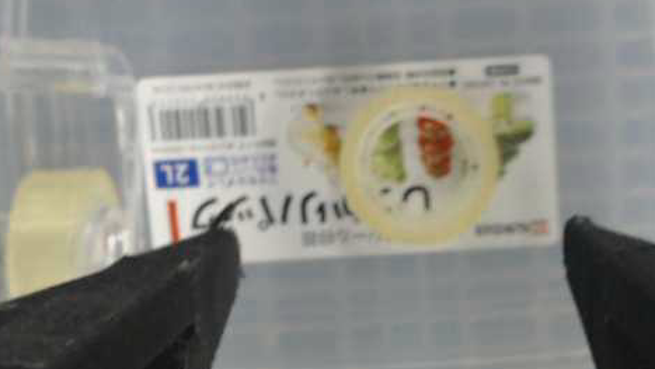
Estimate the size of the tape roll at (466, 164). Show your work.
Physical size ≈ 4.4 cm
Edge pixels: (340, 165), (498, 165)
Size in pixels = 498 - 340 = 158 px
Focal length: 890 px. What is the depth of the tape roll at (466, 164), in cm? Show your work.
Depth = focal length * physical size / size in pixels = 890 * 4.4 / 158 = 24.8 cm
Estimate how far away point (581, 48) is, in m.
0.245
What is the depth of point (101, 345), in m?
0.108
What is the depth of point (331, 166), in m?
0.249
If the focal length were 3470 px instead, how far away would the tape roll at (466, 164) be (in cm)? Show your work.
Depth = focal length * physical size / size in pixels = 3470 * 4.4 / 158 = 96.6 cm
